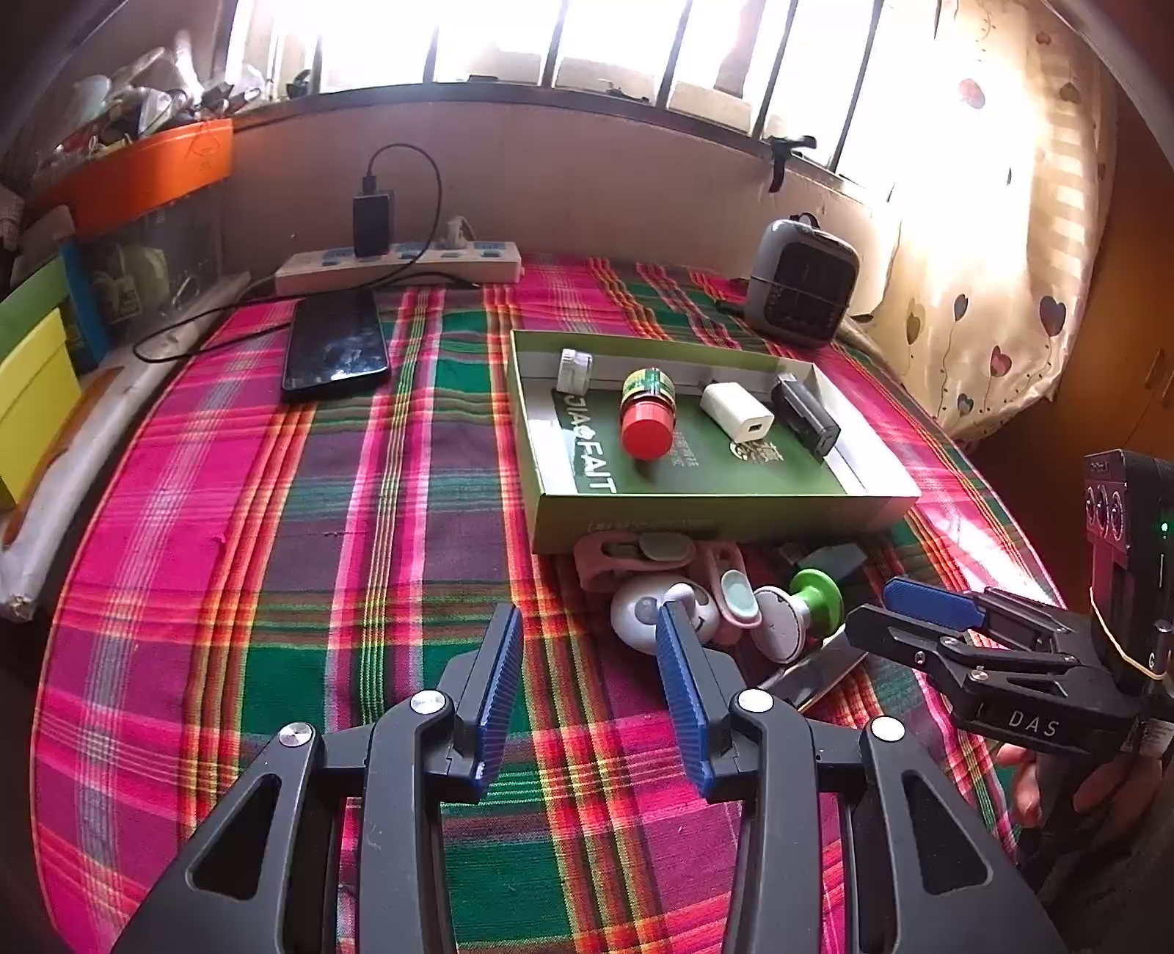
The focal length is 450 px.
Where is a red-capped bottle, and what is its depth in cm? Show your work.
Position in the image: (648, 415)
Opposite edges: (619, 414), (676, 414)
Apparent span = 676 - 619 = 57 px
Real span: about 3.0 cm
Distance = focal length * real span / apparent span = 450 * 3.0 / 57 = 23.7 cm
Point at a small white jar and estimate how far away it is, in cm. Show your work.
Position in the image: (574, 369)
Opposite edges: (571, 396), (577, 351)
Apparent span = sqrt((577 - 571)^2 + (396 - 351)^2) = 45 px
Real span: about 2.8 cm
Distance = focal length * real span / apparent span = 450 * 2.8 / 45 = 28.0 cm
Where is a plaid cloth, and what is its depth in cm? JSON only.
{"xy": [294, 551], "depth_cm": 17.2}
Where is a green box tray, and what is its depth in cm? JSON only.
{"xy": [720, 514], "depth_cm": 19.4}
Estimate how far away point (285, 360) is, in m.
0.25
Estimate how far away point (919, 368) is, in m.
0.54
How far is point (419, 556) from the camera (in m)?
0.18
